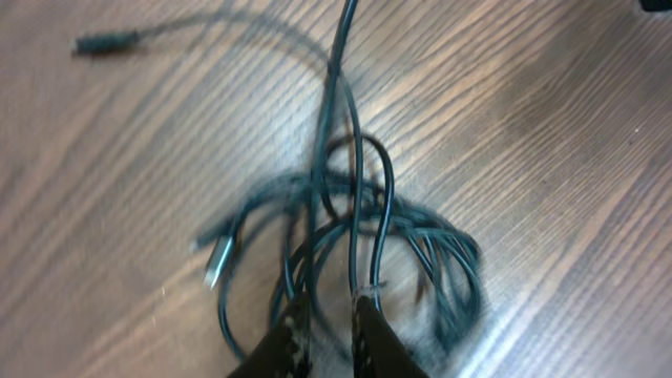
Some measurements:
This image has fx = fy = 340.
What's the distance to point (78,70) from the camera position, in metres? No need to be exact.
Somewhere near 0.22 metres.
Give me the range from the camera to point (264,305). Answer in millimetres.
223 millimetres.
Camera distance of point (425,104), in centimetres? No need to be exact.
It's 23 centimetres away.
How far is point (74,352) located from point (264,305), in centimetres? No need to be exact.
Somewhere around 12 centimetres.
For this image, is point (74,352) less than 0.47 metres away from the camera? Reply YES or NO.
YES.
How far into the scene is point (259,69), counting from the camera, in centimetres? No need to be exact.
About 23 centimetres.
